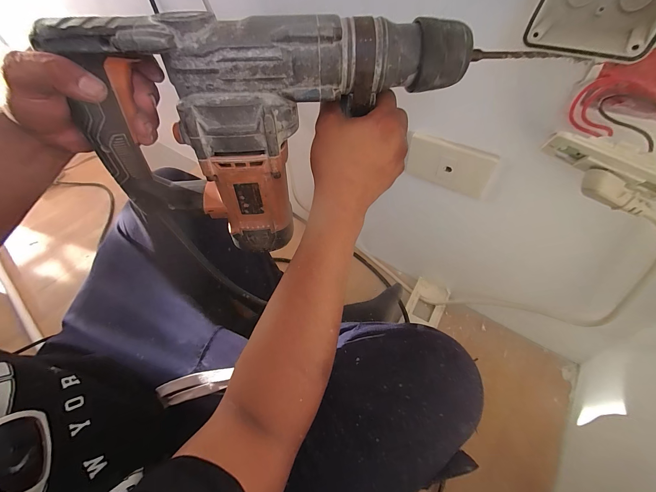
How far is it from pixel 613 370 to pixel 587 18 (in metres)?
0.482

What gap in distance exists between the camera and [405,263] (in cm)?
67.4

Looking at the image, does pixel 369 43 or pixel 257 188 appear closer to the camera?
pixel 369 43

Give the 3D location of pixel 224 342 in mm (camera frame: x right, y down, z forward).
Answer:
(-140, 130, 376)

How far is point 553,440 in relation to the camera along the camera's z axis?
0.453 m

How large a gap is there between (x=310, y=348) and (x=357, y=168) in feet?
0.554

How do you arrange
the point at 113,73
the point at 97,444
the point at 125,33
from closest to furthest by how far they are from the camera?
the point at 125,33, the point at 113,73, the point at 97,444

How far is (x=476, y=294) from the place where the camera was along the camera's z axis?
56.7cm

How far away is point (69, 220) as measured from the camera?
923mm

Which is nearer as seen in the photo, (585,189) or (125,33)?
(125,33)

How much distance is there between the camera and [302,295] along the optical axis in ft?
0.866

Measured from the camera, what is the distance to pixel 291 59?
0.722ft

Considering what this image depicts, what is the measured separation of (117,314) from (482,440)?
0.631 m

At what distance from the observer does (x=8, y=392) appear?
223 millimetres

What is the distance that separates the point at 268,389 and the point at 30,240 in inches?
41.82

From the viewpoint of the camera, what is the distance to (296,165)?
55.2cm

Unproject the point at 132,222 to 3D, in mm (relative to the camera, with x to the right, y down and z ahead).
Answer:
(-331, -40, 472)

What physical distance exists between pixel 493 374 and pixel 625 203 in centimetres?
39.5

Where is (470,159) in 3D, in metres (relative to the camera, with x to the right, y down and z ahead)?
(0.193, -0.117, 0.377)

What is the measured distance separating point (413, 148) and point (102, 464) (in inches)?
20.13

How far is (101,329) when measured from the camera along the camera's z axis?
0.416 m

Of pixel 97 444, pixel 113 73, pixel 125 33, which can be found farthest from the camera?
pixel 97 444

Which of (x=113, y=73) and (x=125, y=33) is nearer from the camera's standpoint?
(x=125, y=33)
